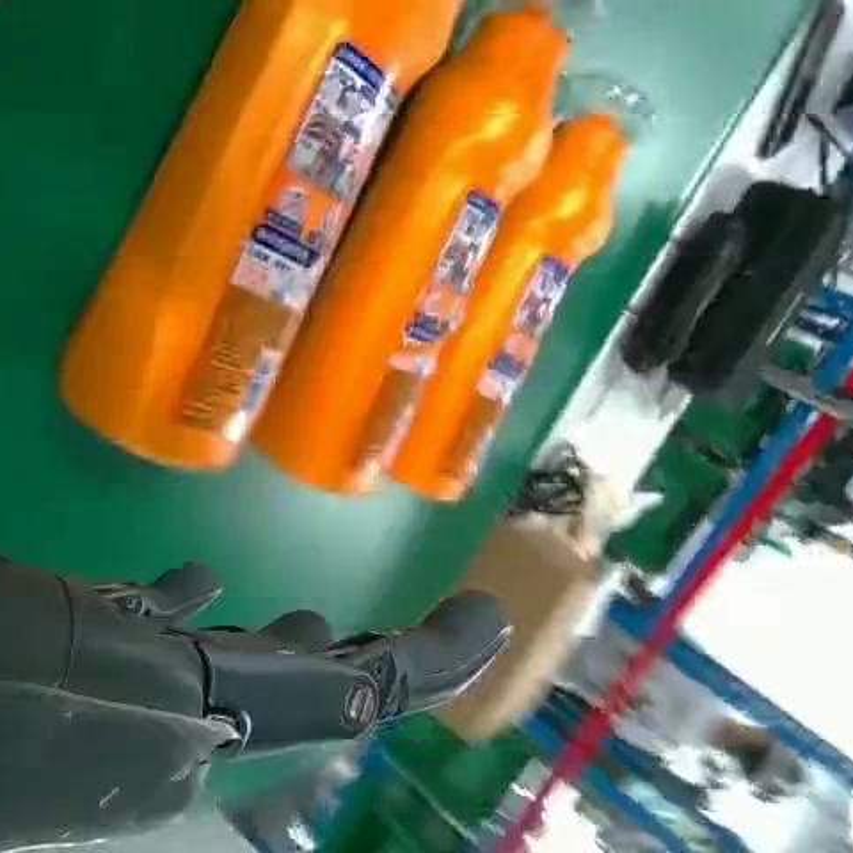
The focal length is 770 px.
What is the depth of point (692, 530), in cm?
249.7
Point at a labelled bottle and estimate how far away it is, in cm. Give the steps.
Position in the image: (558, 221)
Edges: (412, 489), (630, 92)
Size in pixels = √((630 - 412)² + (489 - 92)²) = 453 px
Physical size ≈ 28.5 cm
Distance from the camera = focal length × physical size / size in pixels = 770 × 28.5 / 453 = 48.4 cm
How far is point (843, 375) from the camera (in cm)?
220.2
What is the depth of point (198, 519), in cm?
47.0
